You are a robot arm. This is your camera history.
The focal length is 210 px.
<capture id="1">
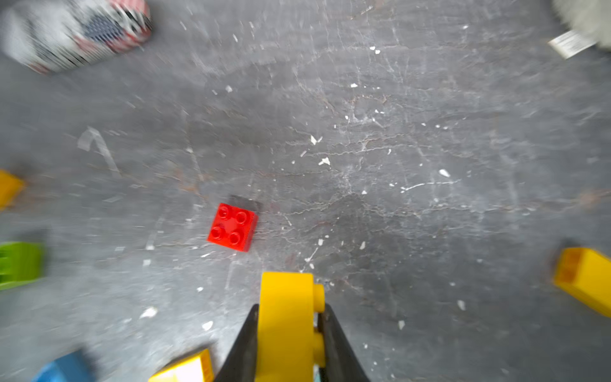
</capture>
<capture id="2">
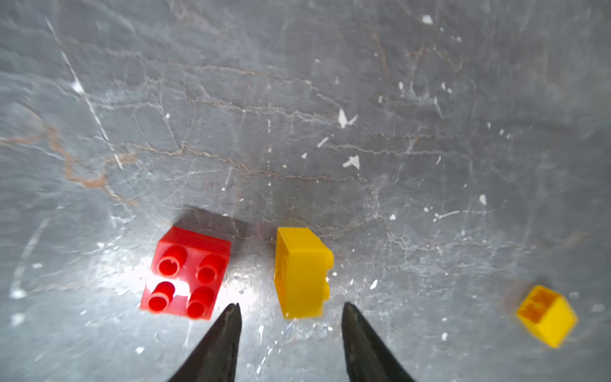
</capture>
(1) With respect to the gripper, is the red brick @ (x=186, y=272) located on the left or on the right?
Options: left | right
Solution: left
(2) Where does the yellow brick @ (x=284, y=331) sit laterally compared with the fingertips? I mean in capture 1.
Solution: 4 mm left.
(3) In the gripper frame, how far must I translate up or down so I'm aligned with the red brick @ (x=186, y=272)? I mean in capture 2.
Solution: 14 mm up.
